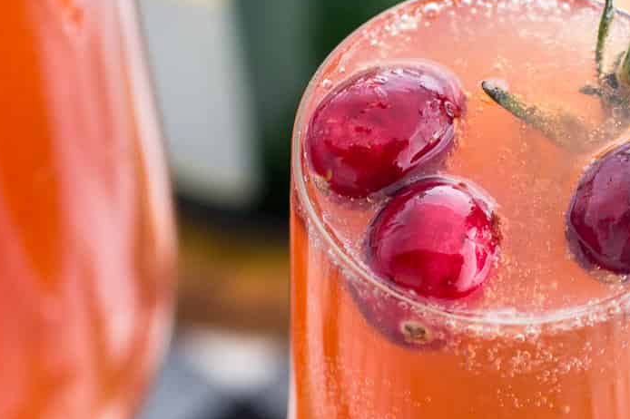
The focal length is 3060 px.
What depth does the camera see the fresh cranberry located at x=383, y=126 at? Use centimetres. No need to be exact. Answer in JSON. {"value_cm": 34}
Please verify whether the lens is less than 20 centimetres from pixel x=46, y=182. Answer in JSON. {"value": false}
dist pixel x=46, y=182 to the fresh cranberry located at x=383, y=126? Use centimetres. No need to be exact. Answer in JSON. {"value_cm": 8}
